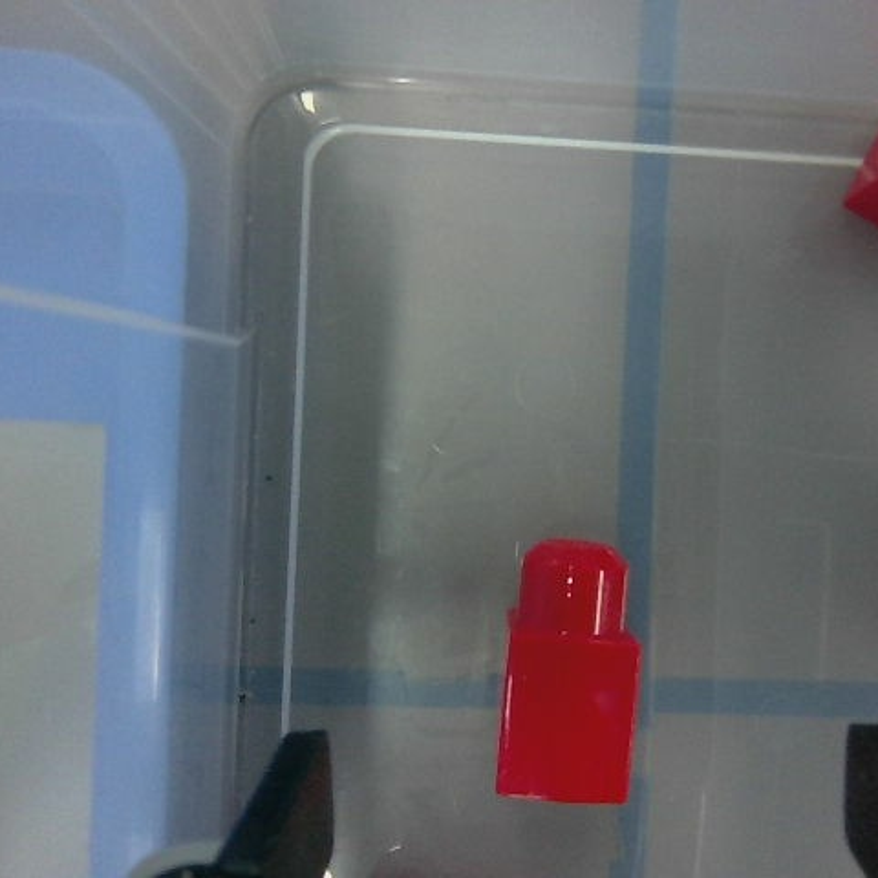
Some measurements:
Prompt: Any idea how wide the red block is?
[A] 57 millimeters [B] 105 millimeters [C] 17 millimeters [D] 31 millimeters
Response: [D]

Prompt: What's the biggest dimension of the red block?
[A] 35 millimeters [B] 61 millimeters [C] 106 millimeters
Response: [B]

